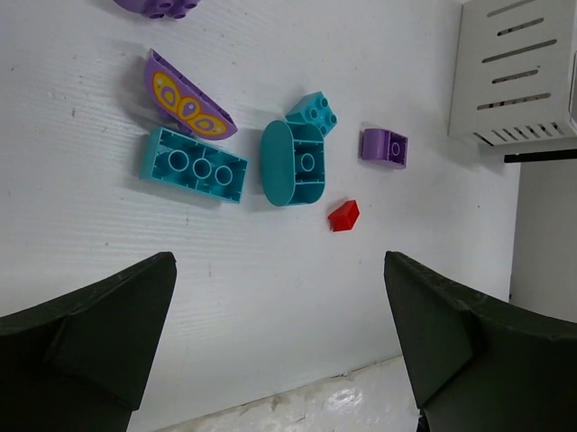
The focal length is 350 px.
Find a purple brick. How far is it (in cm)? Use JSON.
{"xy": [385, 148], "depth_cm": 34.8}
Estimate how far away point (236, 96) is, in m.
0.261
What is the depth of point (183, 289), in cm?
24.3
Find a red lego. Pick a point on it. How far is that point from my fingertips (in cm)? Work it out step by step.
Where the fingertips would meet: at (277, 259), depth ≈ 14.9 cm
Red lego: at (343, 218), depth ≈ 32.3 cm
Forward = object depth − fingertip depth = 32.3 − 14.9 = 17.4 cm
Right of the fingertips ≈ 5.4 cm
Down from the fingertips ≈ -1.9 cm
Straight-line distance = √(forward² + right² + down²) = √(17.4² + 5.4² + (-1.9)²) = 18.3 cm
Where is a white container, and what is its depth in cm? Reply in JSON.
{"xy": [517, 45], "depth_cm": 41.9}
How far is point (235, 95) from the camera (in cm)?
26.1
